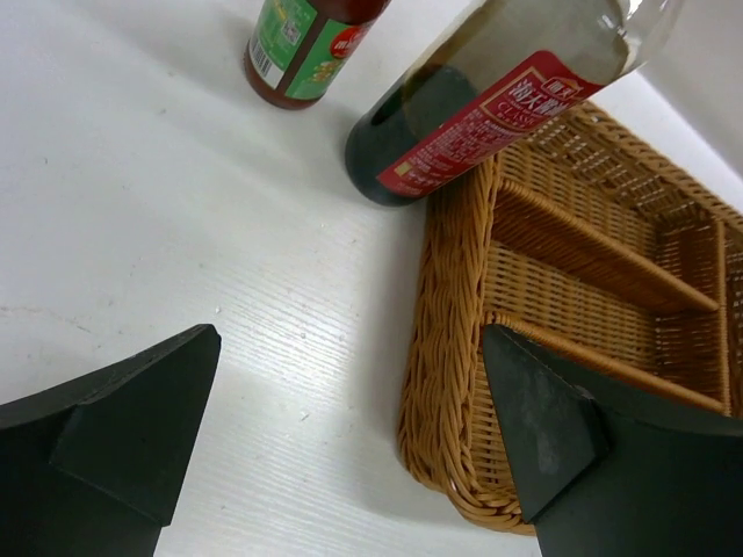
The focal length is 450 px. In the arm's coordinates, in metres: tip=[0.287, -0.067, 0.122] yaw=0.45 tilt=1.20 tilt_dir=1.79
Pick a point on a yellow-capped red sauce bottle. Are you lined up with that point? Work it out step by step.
Yellow-capped red sauce bottle: pixel (304, 46)
Spot straight below the gripper: (249, 362)
Offset right in the picture ≈ -0.001 m
Offset up in the picture ≈ 0.153 m
Picture right, in the arm's axes = (cos(yaw), sin(yaw)) = (cos(0.45), sin(0.45)) = (0.900, 0.435)
Picture up, in the arm's axes = (-sin(yaw), cos(yaw)) = (-0.435, 0.900)
Move = offset right × picture right + offset up × picture up = -0.001 × (0.900, 0.435) + 0.153 × (-0.435, 0.900) = (-0.067, 0.137) m
New position = tip + move = (0.287, -0.067) + (-0.067, 0.137) = (0.220, 0.070) m
Length of the move = √((-0.067)² + 0.137²) = 0.153 m
Lined up (within 0.02 m)? 0.153 ≥ 0.02, so no
